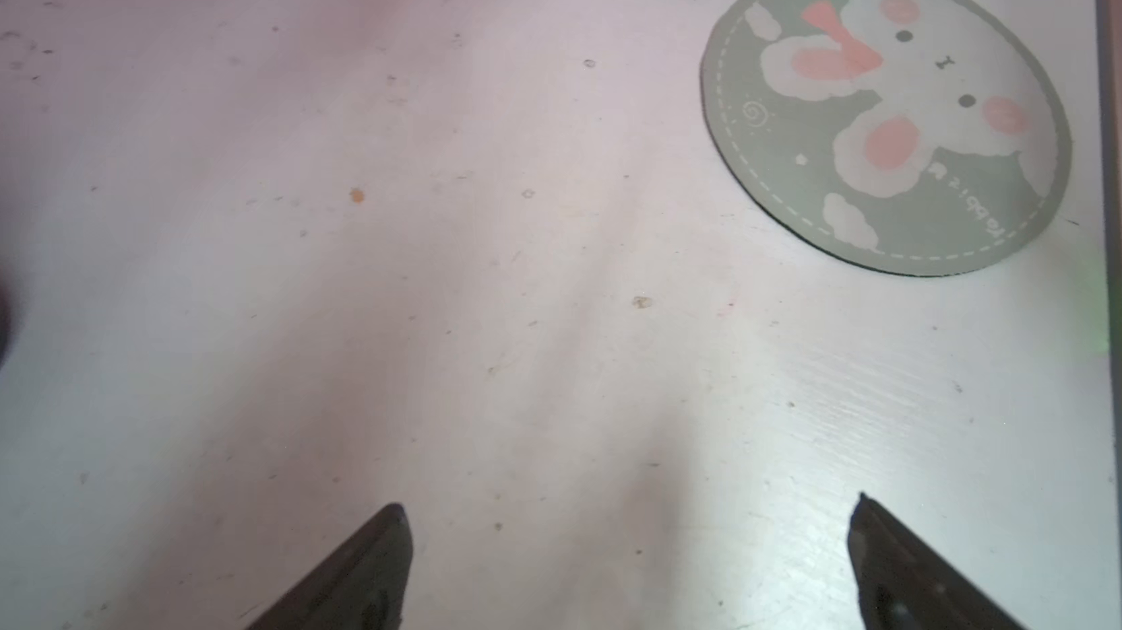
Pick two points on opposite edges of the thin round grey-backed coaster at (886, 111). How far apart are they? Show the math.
Real size ~ 17.6 cm
Edge pixels: (707, 48), (1063, 190)
Size in the image = sqrt((1063 - 707)**2 + (190 - 48)**2) = 383 px
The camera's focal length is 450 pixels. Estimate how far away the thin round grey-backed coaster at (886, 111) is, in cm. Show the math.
Depth = focal length * real size / size in the image = 450 * 17.6 / 383 = 20.7 cm
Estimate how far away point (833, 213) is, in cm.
19.9
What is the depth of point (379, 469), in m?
0.161
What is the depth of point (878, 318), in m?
0.183
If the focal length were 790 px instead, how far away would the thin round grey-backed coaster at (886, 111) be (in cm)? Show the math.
Depth = focal length * real size / size in the image = 790 * 17.6 / 383 = 36.3 cm
